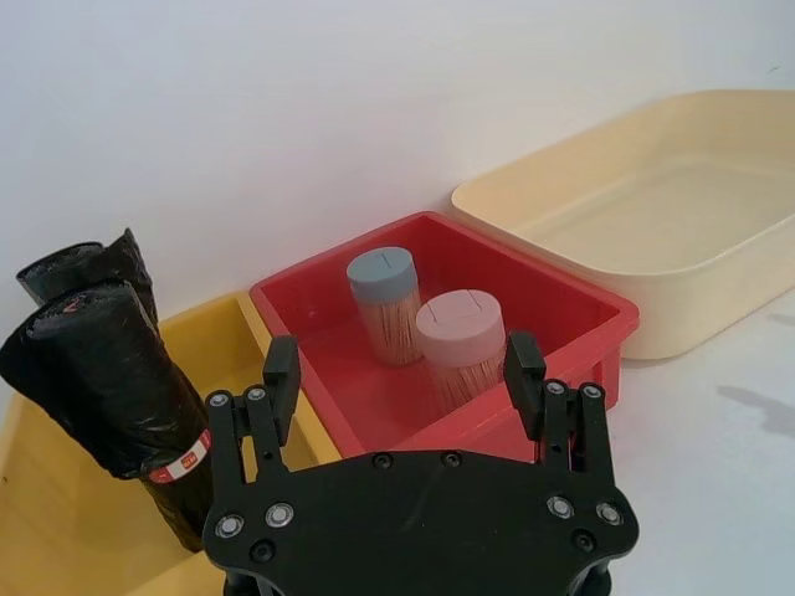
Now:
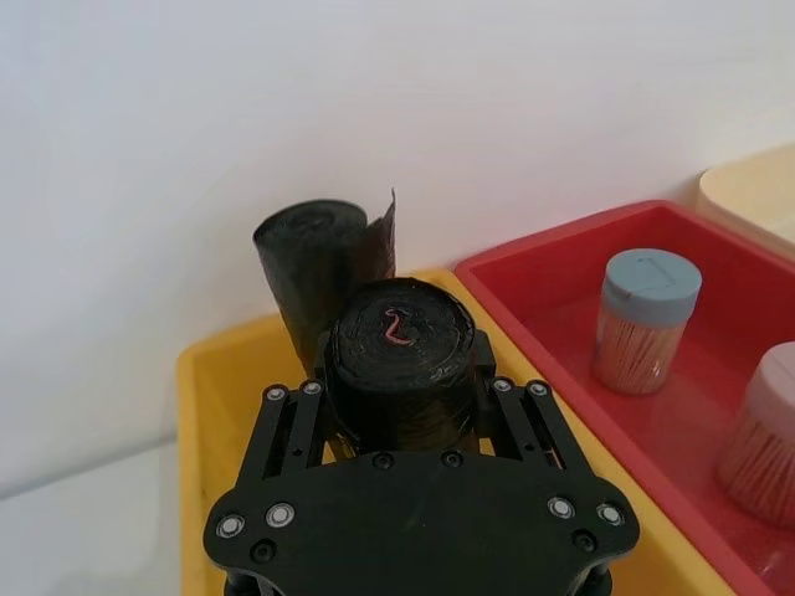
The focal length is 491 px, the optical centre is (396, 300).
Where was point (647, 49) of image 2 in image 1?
[368, 99]
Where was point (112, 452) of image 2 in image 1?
out of view
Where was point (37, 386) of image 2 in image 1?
out of view
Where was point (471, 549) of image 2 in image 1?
on the gripper
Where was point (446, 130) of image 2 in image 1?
[207, 182]
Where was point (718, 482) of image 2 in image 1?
hidden
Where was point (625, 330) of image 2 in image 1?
[368, 313]
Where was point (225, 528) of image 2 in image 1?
on the gripper
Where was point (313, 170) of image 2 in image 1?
[95, 226]
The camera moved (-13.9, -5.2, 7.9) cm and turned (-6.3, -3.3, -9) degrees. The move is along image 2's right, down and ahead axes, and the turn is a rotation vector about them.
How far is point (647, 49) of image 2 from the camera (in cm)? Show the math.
In image 1: (368, 99)
Lens distortion: small
Without the rotation = (368, 99) rotated by (6.3, 3.3, 9) degrees = (433, 33)
Shift in x = 433 - 647 = -214 px
Pixels from centre = 433 - 396 = 37 px
Depth = (focal length × move right - pixels from centre × move ahead) / shift = (491 × (-13.9) - 37 × 7.9) / (-214) = (-6824.9 - 292.3) / (-214) = -7117.2 / (-214) = 33.3 cm
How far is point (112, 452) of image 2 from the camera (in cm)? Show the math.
In image 1: out of view, so can't triangulate
Depth by eye ≈ 34.6 cm
